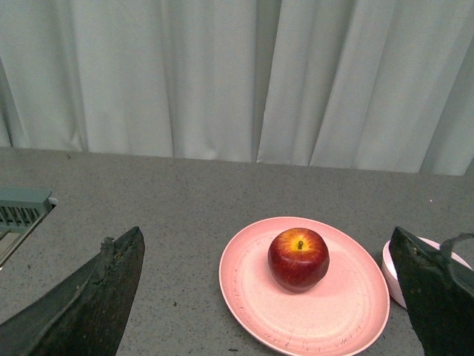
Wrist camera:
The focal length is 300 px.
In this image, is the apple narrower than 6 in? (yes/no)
yes
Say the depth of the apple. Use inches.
14.8 in
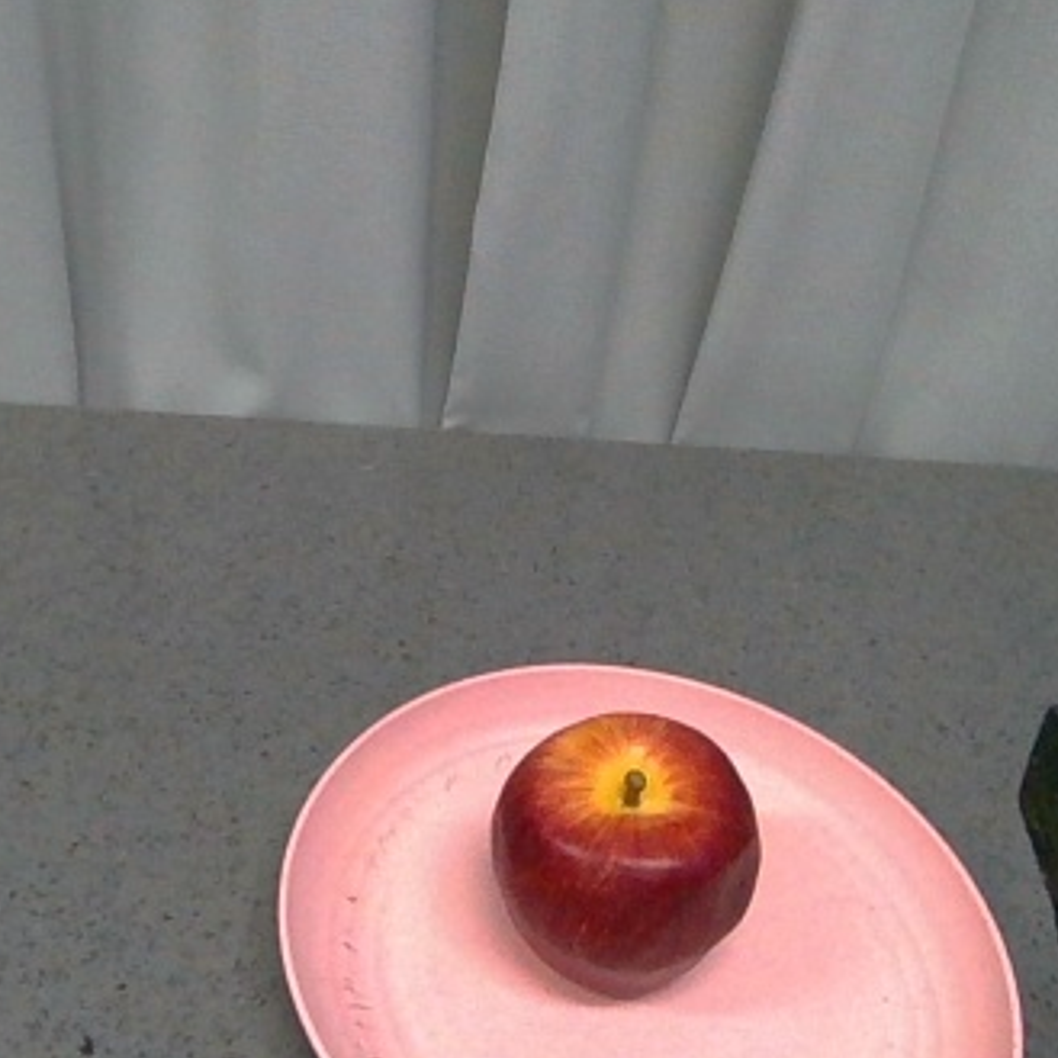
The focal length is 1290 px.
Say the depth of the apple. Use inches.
14.5 in
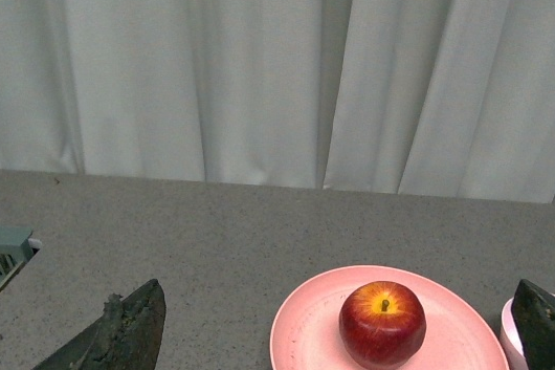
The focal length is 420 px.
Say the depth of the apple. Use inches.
14.7 in
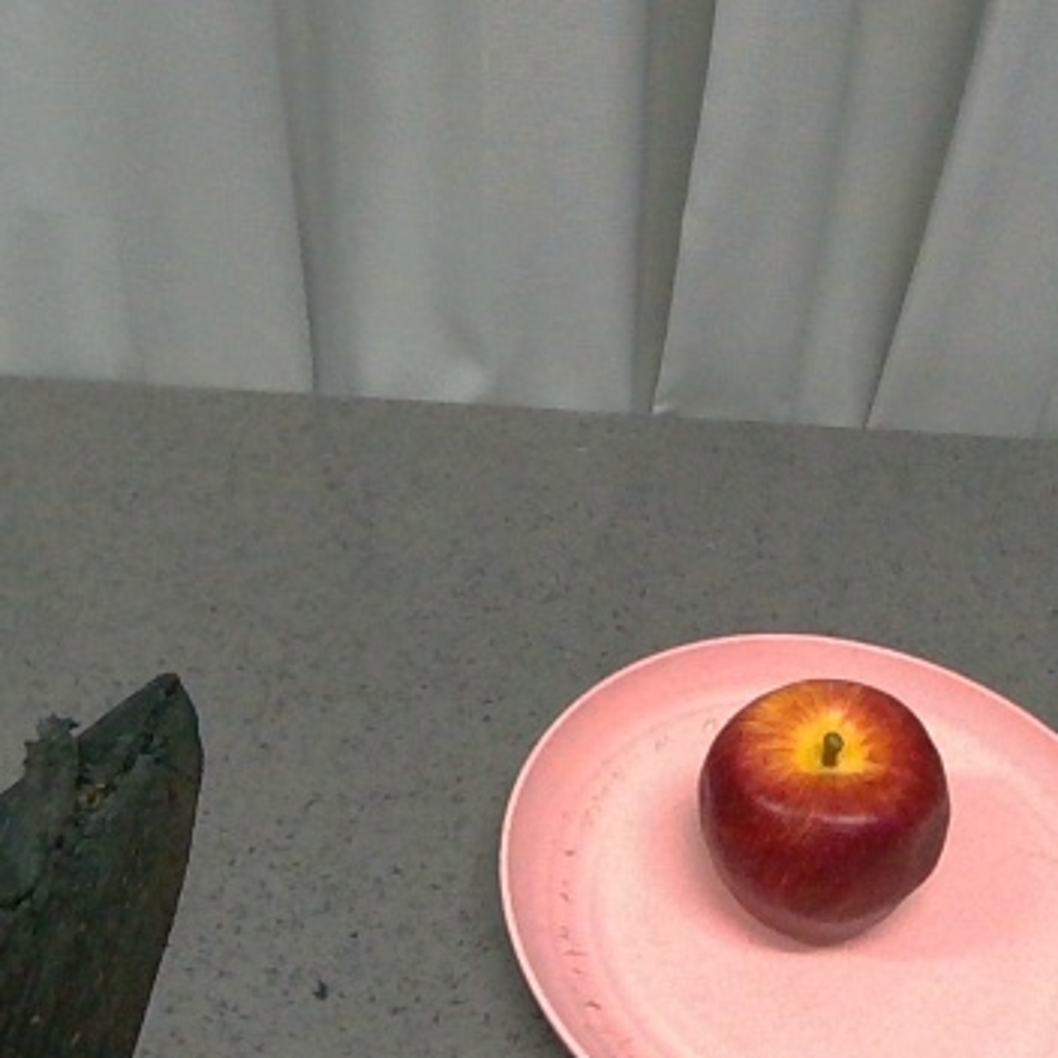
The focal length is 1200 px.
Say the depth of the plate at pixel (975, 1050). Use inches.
14.7 in
